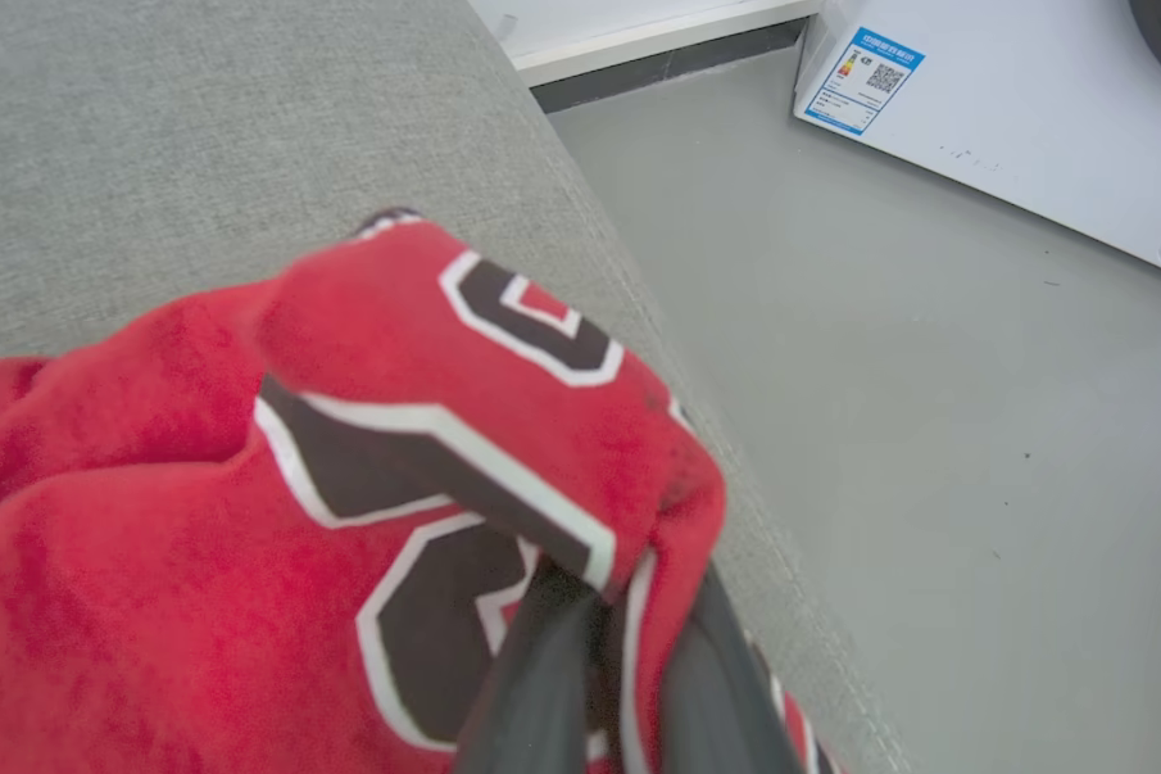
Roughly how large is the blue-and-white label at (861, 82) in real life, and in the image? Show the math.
Actual size ≈ 7.3 cm
Edge pixels: (835, 64), (888, 100)
Size in the image = √((888 - 835)² + (100 - 64)²) = 64 px
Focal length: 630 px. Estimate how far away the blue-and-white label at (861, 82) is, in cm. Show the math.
Distance from the camera = focal length · actual size / size in the image = 630 · 7.3 / 64 = 71.9 cm
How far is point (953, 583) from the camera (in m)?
0.652
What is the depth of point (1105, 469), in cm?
73.1
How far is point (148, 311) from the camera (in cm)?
15.3
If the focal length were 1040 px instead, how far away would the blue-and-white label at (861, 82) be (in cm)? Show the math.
Distance from the camera = focal length · actual size / size in the image = 1040 · 7.3 / 64 = 118.6 cm
